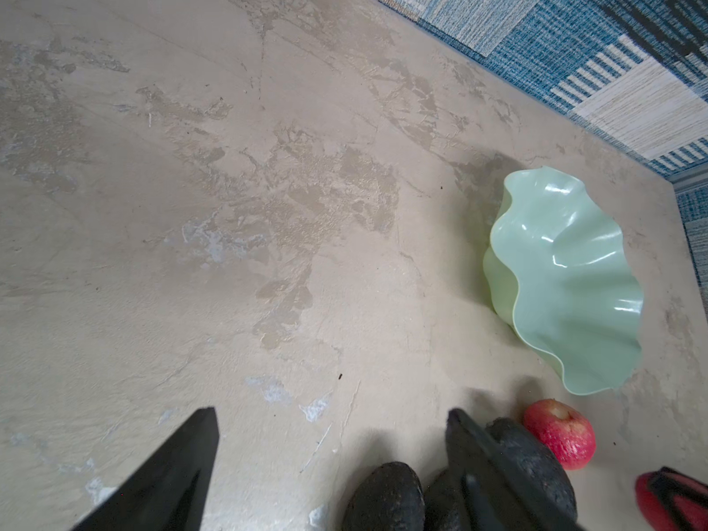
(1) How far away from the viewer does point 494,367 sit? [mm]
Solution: 337
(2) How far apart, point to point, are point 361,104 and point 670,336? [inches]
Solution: 23.8
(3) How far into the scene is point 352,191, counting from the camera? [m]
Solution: 0.303
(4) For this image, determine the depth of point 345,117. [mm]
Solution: 321
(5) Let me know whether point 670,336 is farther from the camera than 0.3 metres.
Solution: yes
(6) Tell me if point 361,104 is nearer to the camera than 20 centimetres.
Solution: no
